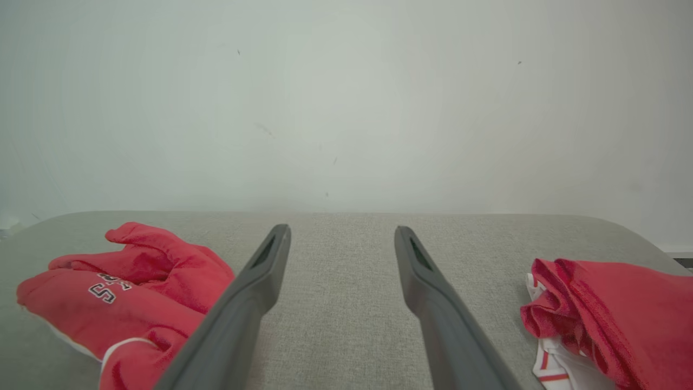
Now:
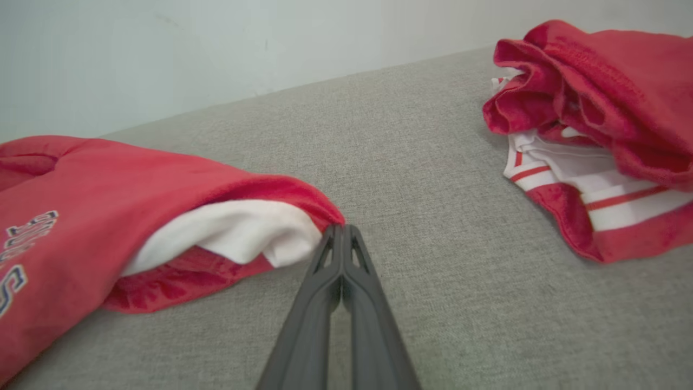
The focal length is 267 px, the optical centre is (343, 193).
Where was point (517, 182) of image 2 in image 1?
[543, 382]
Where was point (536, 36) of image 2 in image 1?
[565, 268]
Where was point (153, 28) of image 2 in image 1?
[251, 131]
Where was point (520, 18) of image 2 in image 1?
[550, 181]
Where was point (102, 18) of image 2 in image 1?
[216, 116]
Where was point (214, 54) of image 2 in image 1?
[291, 158]
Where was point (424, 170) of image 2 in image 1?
hidden
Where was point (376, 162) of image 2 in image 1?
hidden
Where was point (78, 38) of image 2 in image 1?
[191, 124]
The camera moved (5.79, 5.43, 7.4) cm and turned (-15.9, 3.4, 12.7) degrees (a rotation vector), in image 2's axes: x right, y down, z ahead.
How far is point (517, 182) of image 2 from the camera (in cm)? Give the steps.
Same point in image 1: (543, 382)
Lens distortion: too large to triangulate
Estimated depth ~ 14.8 cm
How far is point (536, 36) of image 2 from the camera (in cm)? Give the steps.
Same point in image 1: (565, 268)
Lens distortion: too large to triangulate
Estimated depth ~ 15.4 cm
